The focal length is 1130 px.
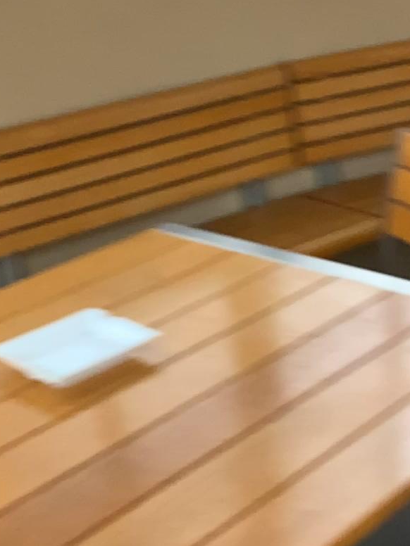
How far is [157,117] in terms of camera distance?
120 inches

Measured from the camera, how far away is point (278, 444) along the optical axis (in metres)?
1.41

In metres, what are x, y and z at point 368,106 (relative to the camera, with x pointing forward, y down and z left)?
(3.46, -0.51, -0.50)

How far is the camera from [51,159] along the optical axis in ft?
9.47

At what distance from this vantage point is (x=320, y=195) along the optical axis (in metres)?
3.27

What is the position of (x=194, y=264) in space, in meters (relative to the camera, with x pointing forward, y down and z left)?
(1.97, -0.01, 0.02)

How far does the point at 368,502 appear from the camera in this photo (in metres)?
1.31

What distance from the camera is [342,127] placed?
343cm

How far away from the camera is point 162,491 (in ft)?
4.37

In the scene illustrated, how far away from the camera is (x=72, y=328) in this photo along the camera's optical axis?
174 centimetres

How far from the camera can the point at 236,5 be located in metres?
3.21
